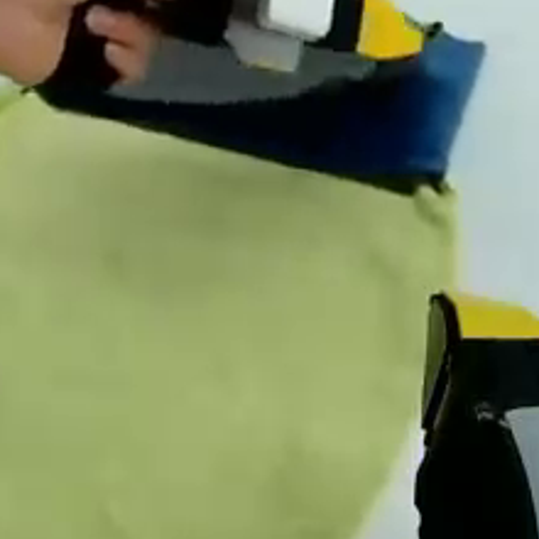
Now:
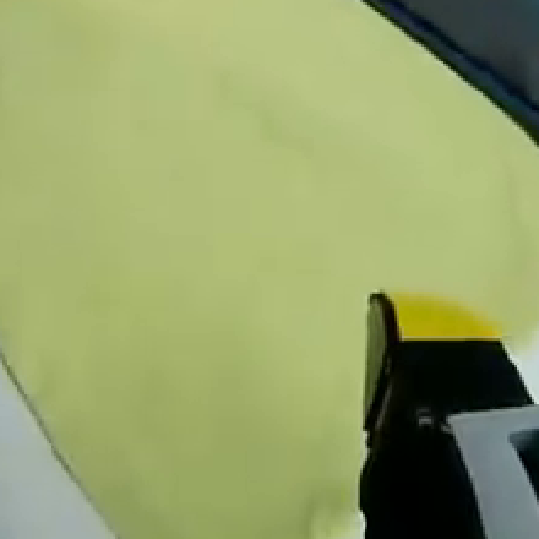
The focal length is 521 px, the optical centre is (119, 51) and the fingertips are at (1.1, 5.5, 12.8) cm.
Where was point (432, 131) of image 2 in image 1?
[275, 223]
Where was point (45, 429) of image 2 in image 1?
out of view
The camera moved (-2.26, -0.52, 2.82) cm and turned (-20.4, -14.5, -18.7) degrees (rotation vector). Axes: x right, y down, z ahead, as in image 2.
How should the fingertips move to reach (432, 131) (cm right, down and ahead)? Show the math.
Same point in image 1: (275, 223)
Lens distortion: too large to triangulate
Estimated depth ≈ 19.5 cm
Right of the camera ≈ 13.6 cm
Down from the camera ≈ 3.4 cm
From the fingertips = (right, down, depth) - fingertips = (13.6, 3.4, 19.5) - (1.1, 5.5, 12.8) = (12.5, -2.1, 6.7) cm
Between the fingers? no
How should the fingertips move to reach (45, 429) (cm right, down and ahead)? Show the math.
Same point in image 1: out of view, so can't triangulate
Estimated depth ≈ 14.1 cm
Right of the camera ≈ -2.5 cm
Down from the camera ≈ 12.8 cm
From the fingertips = (right, down, depth) - fingertips = (-2.5, 12.8, 14.1) - (1.1, 5.5, 12.8) = (-3.6, 7.3, 1.3) cm
Between the fingers? no
